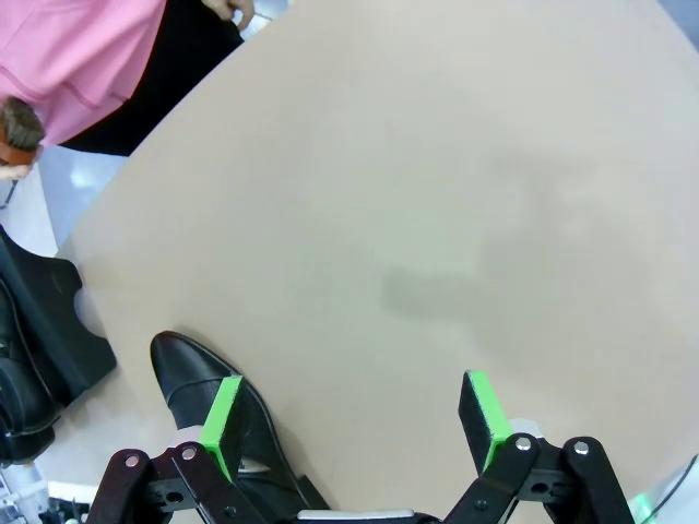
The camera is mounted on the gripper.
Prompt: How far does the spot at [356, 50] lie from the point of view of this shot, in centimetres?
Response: 32.4

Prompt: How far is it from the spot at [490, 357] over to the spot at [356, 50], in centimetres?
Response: 29.3

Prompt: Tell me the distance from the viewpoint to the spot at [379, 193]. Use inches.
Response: 12.8

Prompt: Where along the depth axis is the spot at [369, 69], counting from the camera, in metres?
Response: 0.322

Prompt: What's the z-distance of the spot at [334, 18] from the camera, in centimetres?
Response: 32.9

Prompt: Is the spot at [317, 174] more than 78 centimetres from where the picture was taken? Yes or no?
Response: no

